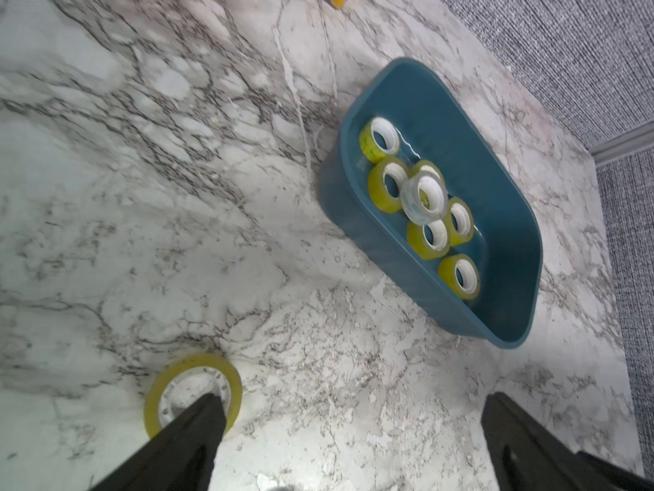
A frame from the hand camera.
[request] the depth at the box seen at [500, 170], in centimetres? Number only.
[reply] 27.0
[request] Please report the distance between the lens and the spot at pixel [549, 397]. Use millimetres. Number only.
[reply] 337
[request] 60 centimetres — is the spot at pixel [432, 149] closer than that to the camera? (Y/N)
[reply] Y
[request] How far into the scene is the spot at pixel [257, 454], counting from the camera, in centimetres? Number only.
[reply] 17.7
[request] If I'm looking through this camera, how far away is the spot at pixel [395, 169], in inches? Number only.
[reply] 10.4
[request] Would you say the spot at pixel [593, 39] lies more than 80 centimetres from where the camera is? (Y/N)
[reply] N
